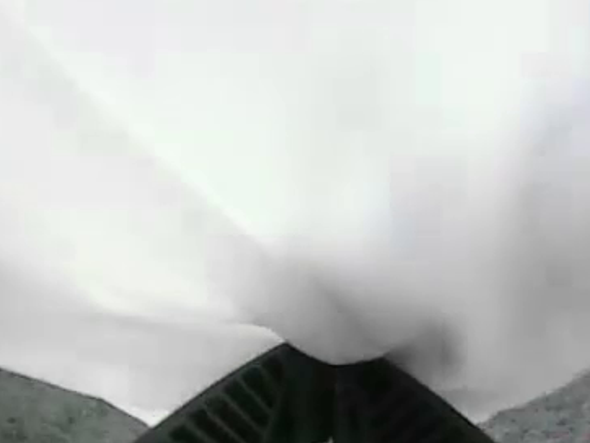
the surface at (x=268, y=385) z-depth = 4.6 in
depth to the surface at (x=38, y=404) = 5.7 in
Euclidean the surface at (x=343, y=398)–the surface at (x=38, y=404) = 2.5 in
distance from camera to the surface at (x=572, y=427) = 5.2 in
